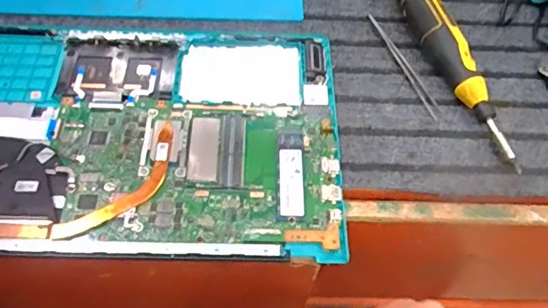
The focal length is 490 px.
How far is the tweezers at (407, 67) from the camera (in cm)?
47.4
